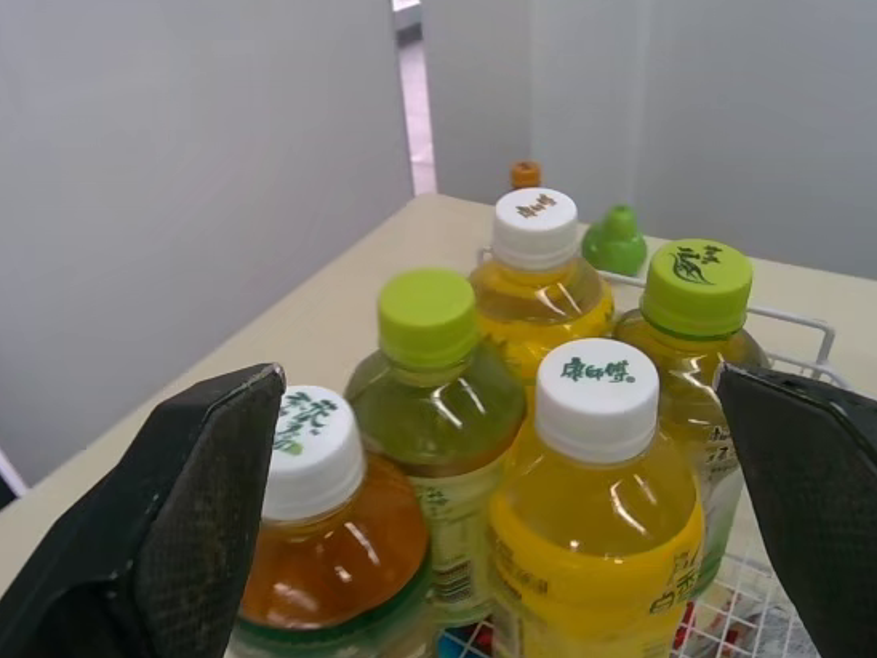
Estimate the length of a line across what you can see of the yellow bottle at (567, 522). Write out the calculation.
True size ≈ 5.6 cm
Edges: (490, 522), (701, 522)
Size in the image = 701 - 490 = 211 px
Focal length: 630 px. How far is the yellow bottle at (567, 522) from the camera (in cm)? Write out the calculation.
Distance = focal length · true size / size in the image = 630 · 5.6 / 211 = 16.7 cm
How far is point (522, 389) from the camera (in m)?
0.212
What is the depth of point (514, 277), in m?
0.227
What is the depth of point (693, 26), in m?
0.837
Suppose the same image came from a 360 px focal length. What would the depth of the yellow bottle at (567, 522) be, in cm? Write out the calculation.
Distance = focal length · true size / size in the image = 360 · 5.6 / 211 = 9.6 cm
